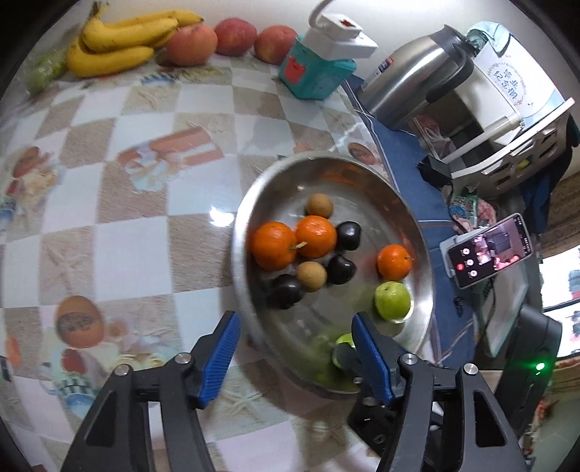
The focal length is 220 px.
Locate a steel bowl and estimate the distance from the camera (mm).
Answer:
(253, 203), 156 mm

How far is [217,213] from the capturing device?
0.576 ft

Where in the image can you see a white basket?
[509, 149]

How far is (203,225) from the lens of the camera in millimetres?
168

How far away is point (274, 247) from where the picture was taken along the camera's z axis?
0.16 meters

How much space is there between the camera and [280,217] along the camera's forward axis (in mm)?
198

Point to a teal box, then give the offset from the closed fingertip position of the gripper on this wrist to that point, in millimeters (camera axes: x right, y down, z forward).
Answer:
[315, 72], offset (29, -276, 89)

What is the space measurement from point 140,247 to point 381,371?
0.17 m

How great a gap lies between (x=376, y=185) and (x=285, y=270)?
0.15 meters

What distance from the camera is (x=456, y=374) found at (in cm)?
6.6

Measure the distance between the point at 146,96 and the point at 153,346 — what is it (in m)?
0.26

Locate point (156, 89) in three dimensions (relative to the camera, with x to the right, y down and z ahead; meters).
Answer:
(-0.162, -0.195, 0.168)

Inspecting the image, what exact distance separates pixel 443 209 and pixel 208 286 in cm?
44.6

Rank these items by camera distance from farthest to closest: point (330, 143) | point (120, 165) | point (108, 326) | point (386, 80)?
point (386, 80), point (330, 143), point (120, 165), point (108, 326)

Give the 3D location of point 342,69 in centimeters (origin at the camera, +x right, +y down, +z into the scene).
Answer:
(6.5, -25.2, 21.9)

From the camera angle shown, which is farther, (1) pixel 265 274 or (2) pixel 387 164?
(2) pixel 387 164

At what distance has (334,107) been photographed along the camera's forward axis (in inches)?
11.67

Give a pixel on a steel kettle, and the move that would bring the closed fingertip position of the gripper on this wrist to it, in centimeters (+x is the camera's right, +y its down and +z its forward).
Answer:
(413, 83), offset (21.4, -34.3, 13.5)

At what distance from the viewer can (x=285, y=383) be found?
0.533 ft

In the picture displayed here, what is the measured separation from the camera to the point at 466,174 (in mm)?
345

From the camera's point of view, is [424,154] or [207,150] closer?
[207,150]
